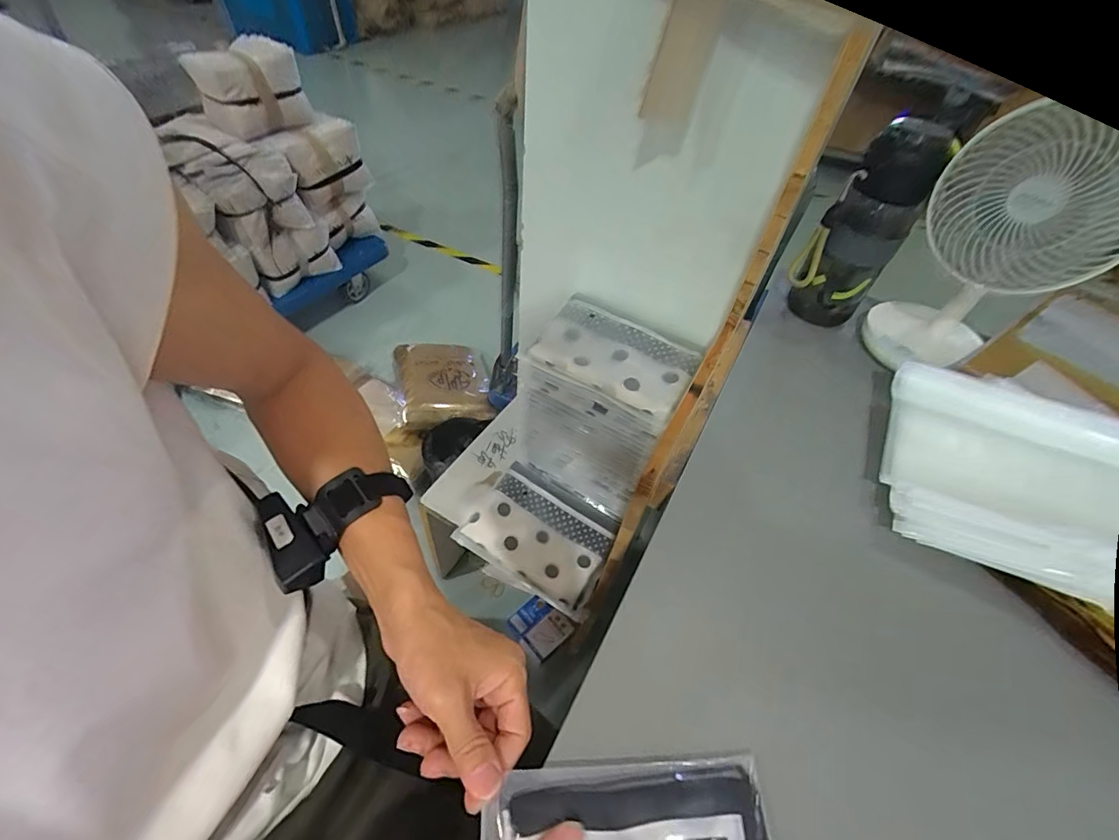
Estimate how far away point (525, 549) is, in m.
0.733
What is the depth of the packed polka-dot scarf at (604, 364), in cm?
65.2
